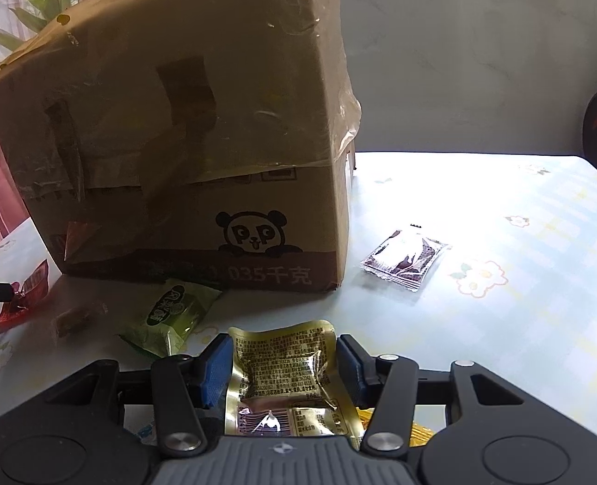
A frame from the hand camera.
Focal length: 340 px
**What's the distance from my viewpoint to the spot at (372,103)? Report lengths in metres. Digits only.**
1.378

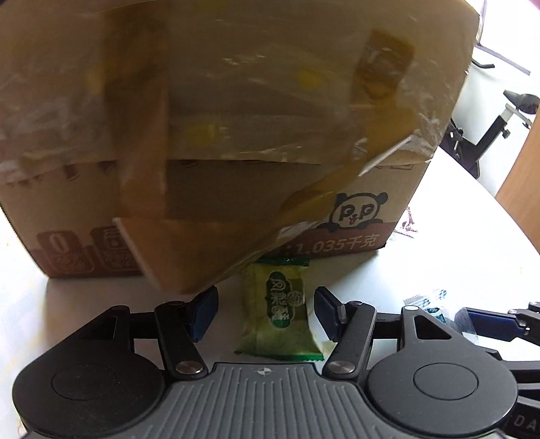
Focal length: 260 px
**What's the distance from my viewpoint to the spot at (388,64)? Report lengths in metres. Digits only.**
0.083

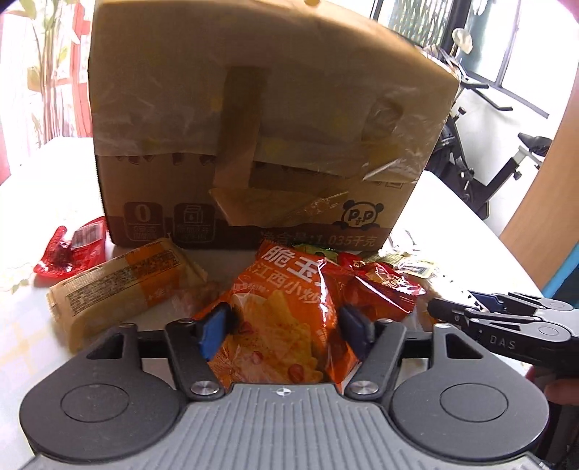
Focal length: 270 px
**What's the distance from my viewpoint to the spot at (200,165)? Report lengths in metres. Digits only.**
0.185

